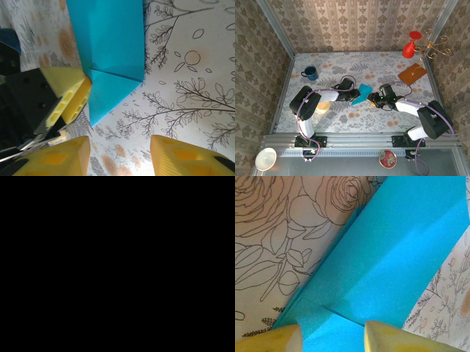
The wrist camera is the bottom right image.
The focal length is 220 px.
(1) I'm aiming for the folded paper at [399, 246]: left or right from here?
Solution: right
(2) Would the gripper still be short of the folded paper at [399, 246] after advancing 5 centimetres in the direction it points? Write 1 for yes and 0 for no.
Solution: 0
